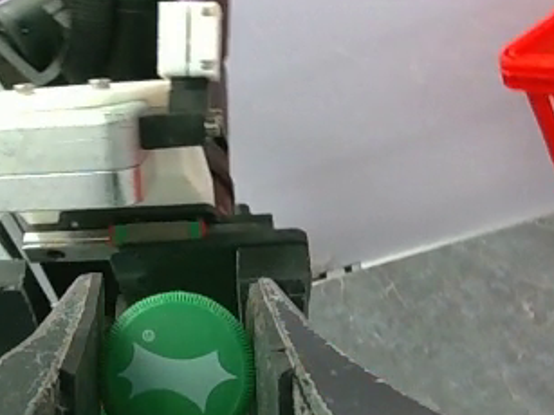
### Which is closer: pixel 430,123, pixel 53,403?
pixel 53,403

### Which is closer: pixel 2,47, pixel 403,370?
pixel 2,47

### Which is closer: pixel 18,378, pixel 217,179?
pixel 18,378

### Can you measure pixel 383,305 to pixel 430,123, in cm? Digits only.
20.8

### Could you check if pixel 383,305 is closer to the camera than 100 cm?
yes

